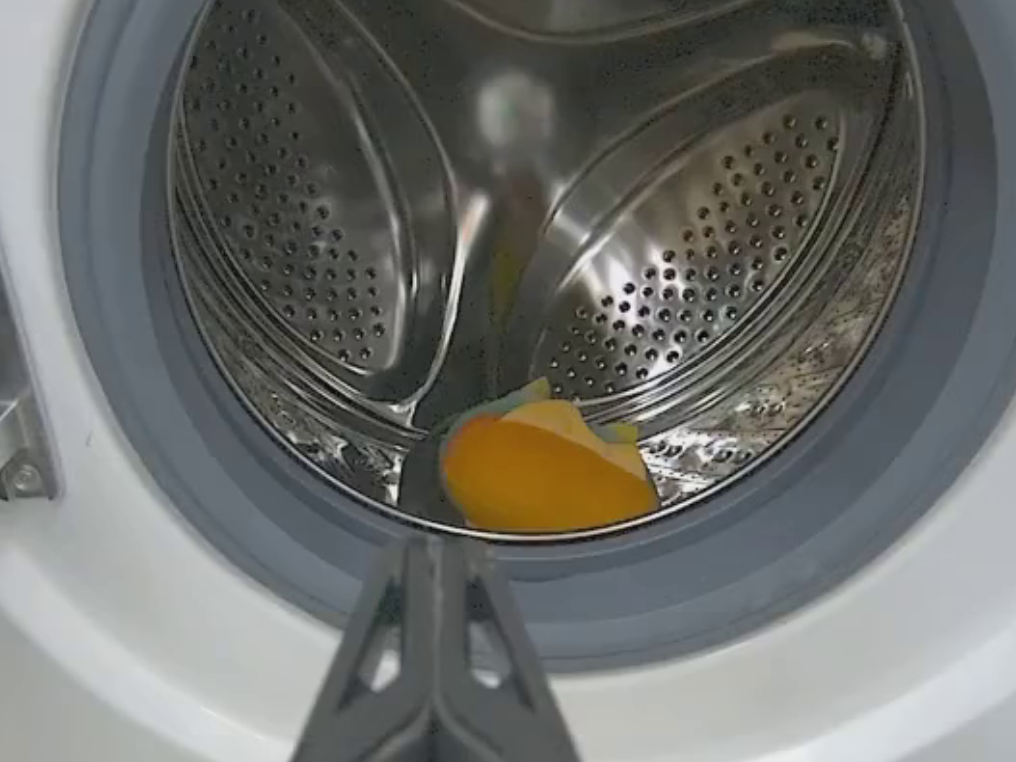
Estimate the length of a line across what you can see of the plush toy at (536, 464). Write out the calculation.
Physical size ≈ 12.7 cm
Edge pixels: (444, 492), (634, 435)
Size in pixels = √((634 − 444)² + (492 − 435)²) = 198 px
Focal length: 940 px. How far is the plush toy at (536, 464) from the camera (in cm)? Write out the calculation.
Depth = focal length × physical size / size in pixels = 940 × 12.7 / 198 = 60.3 cm
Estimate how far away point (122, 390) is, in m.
0.347
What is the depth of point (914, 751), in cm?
39.6
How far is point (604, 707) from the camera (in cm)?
41.9
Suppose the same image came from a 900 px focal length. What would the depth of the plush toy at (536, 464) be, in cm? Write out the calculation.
Depth = focal length × physical size / size in pixels = 900 × 12.7 / 198 = 57.7 cm
